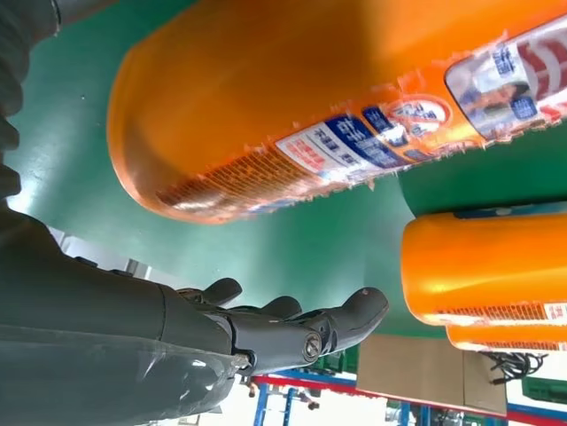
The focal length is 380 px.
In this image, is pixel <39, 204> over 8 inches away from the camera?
Yes
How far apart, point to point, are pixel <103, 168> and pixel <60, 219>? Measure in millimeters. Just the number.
189
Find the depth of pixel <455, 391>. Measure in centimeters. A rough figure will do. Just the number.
64
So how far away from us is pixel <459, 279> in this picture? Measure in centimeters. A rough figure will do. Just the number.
24
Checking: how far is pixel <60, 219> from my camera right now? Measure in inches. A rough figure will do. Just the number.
18
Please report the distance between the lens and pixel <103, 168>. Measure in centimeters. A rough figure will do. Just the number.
31
